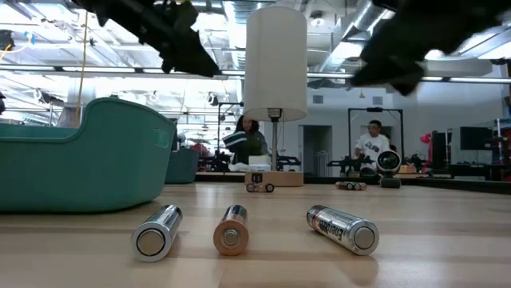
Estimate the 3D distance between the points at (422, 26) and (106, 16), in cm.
47.2
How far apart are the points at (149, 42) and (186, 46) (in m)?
0.07
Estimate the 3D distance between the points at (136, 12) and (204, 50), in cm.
12.3
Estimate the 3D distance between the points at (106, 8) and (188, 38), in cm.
13.9
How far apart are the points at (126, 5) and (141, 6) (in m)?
0.02
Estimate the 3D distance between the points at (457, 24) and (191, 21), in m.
0.35
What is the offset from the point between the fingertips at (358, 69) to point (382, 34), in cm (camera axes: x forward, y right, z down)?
-2.4, 1.0, -2.2
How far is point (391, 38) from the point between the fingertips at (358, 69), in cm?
3.6
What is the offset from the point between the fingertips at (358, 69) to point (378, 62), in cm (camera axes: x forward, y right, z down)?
2.4, 2.9, -1.3
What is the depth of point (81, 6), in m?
0.46
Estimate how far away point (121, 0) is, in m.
0.43
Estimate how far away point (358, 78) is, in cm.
25.9
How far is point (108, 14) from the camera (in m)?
0.44
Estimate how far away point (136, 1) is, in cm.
44.2
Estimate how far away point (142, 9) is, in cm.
44.3
